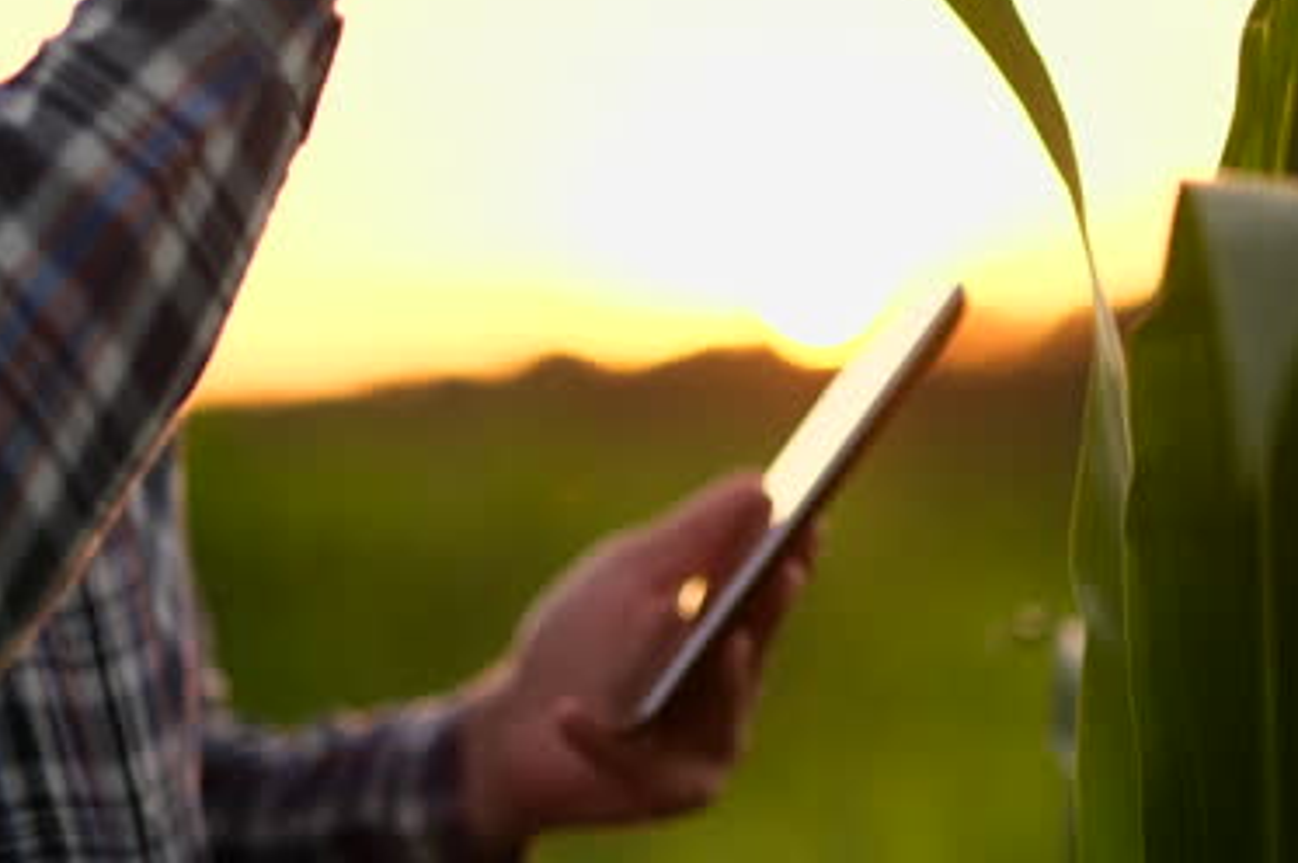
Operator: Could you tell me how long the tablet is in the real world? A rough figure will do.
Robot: End to end, the tablet spans about 0.2 meters.
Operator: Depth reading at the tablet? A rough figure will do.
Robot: In camera coordinates, the tablet has a depth of 1.3 meters.
